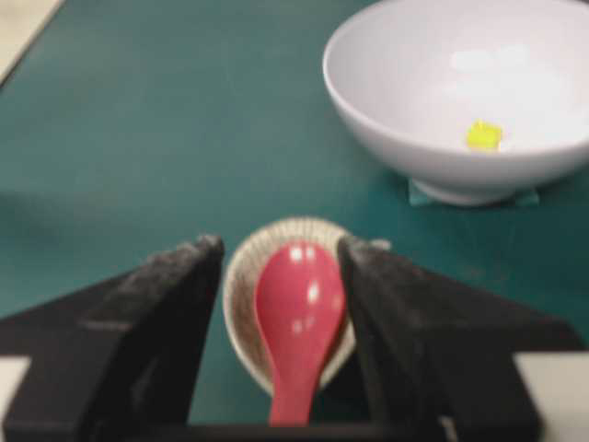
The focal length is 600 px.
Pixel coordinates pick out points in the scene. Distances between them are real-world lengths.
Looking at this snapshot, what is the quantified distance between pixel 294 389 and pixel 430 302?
0.121 meters

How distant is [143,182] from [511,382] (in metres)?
0.299

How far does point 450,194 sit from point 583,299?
77 millimetres

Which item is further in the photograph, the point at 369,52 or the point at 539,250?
the point at 369,52

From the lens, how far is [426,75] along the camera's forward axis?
1.160 ft

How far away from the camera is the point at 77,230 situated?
0.325 metres

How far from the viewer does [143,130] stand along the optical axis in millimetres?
389

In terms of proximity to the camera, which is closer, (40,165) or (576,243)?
(576,243)

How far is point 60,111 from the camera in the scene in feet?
1.364

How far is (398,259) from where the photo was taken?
0.128 m

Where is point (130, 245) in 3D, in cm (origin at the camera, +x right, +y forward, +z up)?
(-8.4, 31.2, -0.8)

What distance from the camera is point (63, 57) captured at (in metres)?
0.475

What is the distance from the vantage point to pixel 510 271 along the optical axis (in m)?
0.275

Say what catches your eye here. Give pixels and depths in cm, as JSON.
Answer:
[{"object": "spoon", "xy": [298, 313], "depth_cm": 24.0}, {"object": "bowl", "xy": [368, 102], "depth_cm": 32.4}, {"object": "block", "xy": [484, 134], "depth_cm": 31.6}]

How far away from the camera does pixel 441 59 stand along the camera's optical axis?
35.5 cm

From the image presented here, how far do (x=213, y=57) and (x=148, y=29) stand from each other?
85 mm

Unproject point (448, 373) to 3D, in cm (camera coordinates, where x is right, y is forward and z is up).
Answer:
(2.0, 7.7, -1.9)
